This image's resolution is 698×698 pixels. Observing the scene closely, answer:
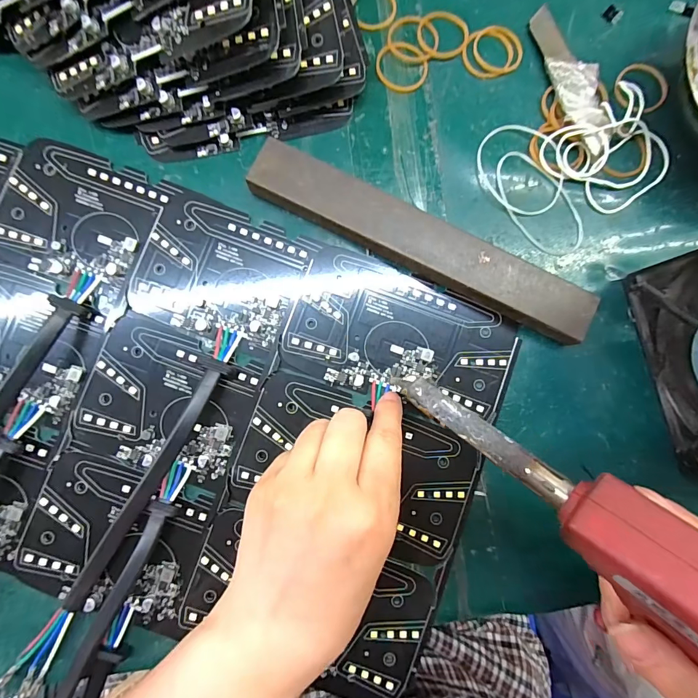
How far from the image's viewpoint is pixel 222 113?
0.227 metres

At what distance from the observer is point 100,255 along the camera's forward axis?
0.744 ft

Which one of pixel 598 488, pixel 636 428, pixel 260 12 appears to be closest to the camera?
pixel 598 488

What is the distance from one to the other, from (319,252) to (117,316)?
0.403 feet

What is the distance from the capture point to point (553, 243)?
0.235m

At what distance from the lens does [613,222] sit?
0.776ft

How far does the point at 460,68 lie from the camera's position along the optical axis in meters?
0.241

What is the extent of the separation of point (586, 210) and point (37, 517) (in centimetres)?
36.5

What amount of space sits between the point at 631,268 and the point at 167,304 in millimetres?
277

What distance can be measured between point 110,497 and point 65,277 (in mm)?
129

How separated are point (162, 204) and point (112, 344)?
0.287 feet

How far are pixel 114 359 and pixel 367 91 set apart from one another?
22.2 cm

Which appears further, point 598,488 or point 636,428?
point 636,428

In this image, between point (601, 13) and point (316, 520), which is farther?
point (601, 13)

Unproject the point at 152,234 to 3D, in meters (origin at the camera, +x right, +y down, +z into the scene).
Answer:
(-0.116, -0.068, 0.227)

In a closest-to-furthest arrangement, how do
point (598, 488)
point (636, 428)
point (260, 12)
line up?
1. point (598, 488)
2. point (260, 12)
3. point (636, 428)

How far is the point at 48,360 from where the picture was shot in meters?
0.219

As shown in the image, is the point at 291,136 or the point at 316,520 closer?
the point at 316,520

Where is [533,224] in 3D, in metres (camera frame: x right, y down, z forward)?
(0.113, -0.076, 0.235)

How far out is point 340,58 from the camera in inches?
8.60

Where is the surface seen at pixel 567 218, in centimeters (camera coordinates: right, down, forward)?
(13.4, -8.0, 23.6)

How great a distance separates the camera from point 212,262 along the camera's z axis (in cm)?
22.8

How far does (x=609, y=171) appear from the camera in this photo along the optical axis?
238mm
